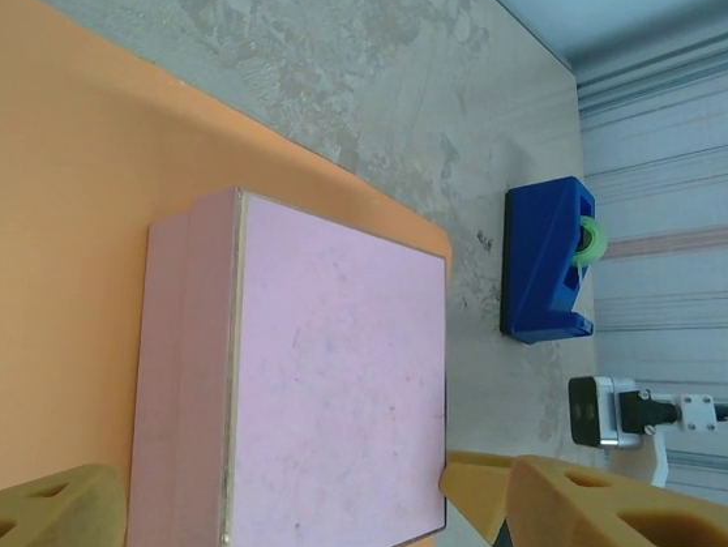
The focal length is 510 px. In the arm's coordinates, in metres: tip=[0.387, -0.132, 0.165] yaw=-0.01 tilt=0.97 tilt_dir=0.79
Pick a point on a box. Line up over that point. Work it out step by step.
Box: at (290, 445)
Spot straight below the gripper: (38, 428)
Offset right in the image: about 0.068 m
Offset up in the image: about -0.005 m
Image right, in the arm's axes = (cos(yaw), sin(yaw)) = (cos(-0.01), sin(-0.01)) = (1.000, -0.010)
Image up, in the arm's axes = (-sin(yaw), cos(yaw)) = (0.010, 1.000)
Move = offset right * image right + offset up * image up = 0.068 * (1.000, -0.010) + (-0.005) * (0.010, 1.000) = (0.068, -0.006) m
New position = tip + move = (0.387, -0.132) + (0.068, -0.006) = (0.455, -0.138) m
Length of the move = sqrt(0.068^2 + (-0.006)^2) = 0.068 m
Lined up before the move (within 0.02 m)? 0.068 >= 0.02, so no
